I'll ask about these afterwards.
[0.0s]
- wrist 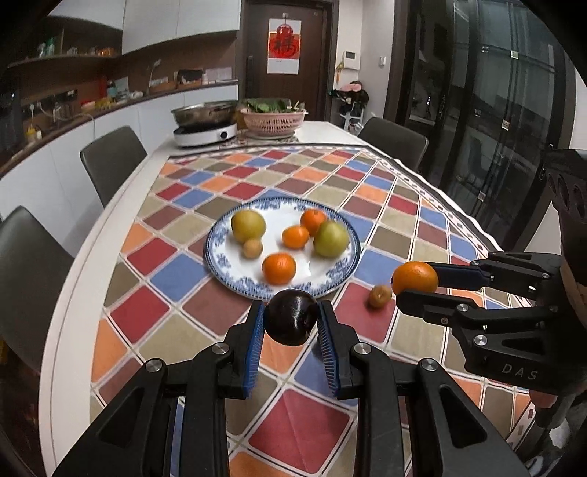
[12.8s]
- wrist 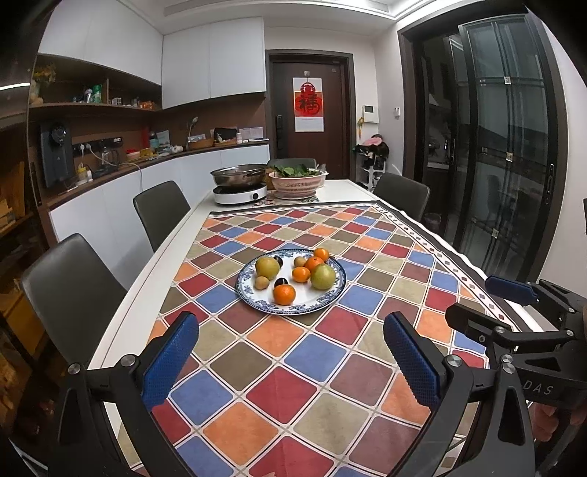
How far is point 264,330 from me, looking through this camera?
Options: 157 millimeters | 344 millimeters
344 millimeters
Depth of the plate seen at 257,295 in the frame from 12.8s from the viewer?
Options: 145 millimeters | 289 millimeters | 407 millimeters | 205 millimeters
407 millimeters
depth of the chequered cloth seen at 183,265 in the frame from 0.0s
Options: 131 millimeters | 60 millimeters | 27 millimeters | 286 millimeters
286 millimeters
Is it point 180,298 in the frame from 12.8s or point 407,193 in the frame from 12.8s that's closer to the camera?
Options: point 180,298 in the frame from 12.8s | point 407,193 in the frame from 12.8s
point 180,298 in the frame from 12.8s
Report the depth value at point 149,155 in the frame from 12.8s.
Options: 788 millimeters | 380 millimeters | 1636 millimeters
1636 millimeters
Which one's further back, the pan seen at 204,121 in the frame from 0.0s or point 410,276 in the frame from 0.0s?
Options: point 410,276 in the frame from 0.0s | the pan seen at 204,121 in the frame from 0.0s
the pan seen at 204,121 in the frame from 0.0s
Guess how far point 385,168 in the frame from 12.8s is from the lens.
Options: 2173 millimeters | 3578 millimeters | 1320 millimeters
2173 millimeters
